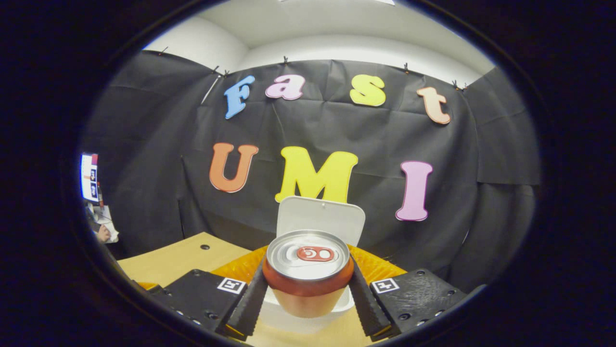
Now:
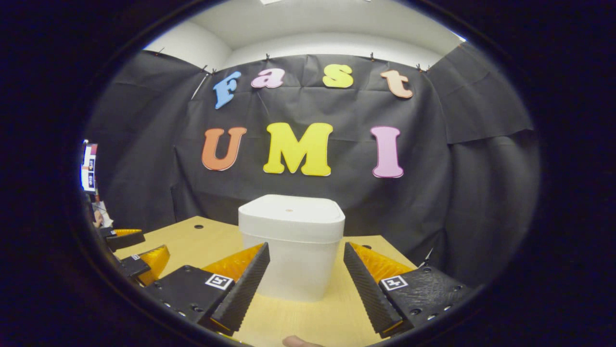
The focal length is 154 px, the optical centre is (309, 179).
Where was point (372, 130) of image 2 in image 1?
[403, 165]
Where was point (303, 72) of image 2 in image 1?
[326, 82]
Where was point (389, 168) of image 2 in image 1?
[413, 210]
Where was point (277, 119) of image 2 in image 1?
[293, 141]
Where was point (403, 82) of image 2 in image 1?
[441, 103]
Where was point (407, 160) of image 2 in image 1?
[433, 201]
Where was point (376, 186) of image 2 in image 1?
[396, 229]
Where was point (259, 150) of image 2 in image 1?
[271, 176]
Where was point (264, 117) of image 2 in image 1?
[278, 136]
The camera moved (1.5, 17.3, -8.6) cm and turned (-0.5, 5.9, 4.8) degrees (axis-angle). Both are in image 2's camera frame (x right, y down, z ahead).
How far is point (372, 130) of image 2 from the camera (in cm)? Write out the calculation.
Match in image 1: (403, 165)
Lens distortion: too large to triangulate
Estimated depth ≈ 69.8 cm
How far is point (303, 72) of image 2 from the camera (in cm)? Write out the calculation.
Match in image 1: (326, 82)
Lens distortion: too large to triangulate
Estimated depth ≈ 78.1 cm
